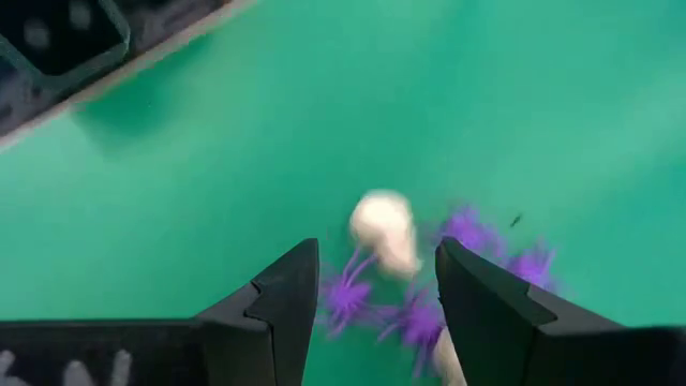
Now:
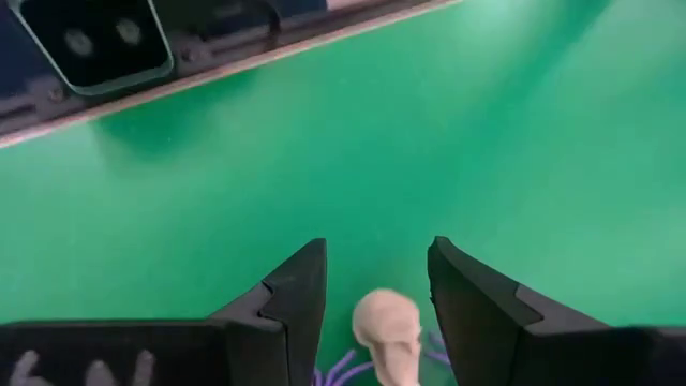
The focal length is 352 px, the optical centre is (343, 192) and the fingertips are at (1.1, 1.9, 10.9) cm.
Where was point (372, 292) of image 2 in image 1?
[366, 195]
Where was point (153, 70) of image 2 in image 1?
[113, 50]
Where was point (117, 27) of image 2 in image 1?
[68, 12]
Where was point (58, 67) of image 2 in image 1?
[25, 62]
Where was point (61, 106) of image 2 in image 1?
[37, 103]
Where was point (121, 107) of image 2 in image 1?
[93, 94]
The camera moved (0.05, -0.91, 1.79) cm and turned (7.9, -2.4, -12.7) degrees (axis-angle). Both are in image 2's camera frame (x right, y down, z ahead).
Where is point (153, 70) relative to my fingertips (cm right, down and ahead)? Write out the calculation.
Same point in image 1: (113, 50)
Lens distortion: small
Without the rotation = (113, 50) rotated by (-7.9, 2.4, 12.7) degrees = (173, 65)
Shift in x = 173 − 153 = 20 px
Pixels from centre = 173 − 343 = -170 px
Depth = (focal length × move right − pixels from centre × move ahead) / shift = (352 × 0.05 − (-170) × 1.79) / 20 = (17.6 − (-304.3)) / 20 = 321.9 / 20 = 16.1 cm
Right of the camera ≈ -8.8 cm
Down from the camera ≈ -5.7 cm
From the fingertips = (right, down, depth) − fingertips = (-8.8, -5.7, 16.1) − (1.1, 1.9, 10.9) = (-9.9, -7.6, 5.2) cm
Would closing now pinch that exact spot? no
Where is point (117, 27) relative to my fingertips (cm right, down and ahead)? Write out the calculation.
Same point in image 1: (68, 12)
Lens distortion: small
Without the rotation = (68, 12) rotated by (-7.9, 2.4, 12.7) degrees = (144, 25)
Shift in x = 144 − 117 = 27 px
Pixels from centre = 144 − 343 = -199 px
Depth = (focal length × move right − pixels from centre × move ahead) / shift = (352 × 0.05 − (-199) × 1.79) / 27 = (17.6 − (-356.21)) / 27 = 373.81 / 27 = 13.8 cm
Right of the camera ≈ -9.0 cm
Down from the camera ≈ -6.6 cm
From the fingertips = (right, down, depth) − fingertips = (-9.0, -6.6, 13.8) − (1.1, 1.9, 10.9) = (-10.1, -8.5, 2.9) cm
Would closing now pinch that exact spot? no
